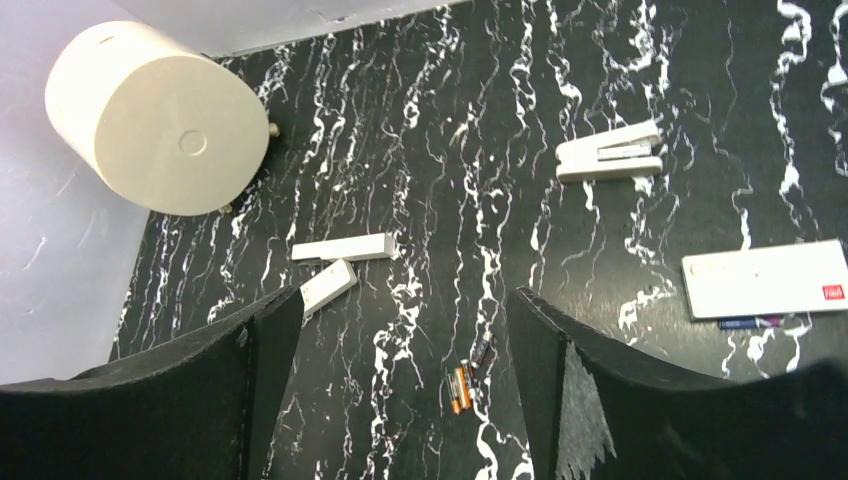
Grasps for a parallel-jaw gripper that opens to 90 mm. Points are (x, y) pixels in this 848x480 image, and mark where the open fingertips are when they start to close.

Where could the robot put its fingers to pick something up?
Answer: [[603, 190], [609, 128]]

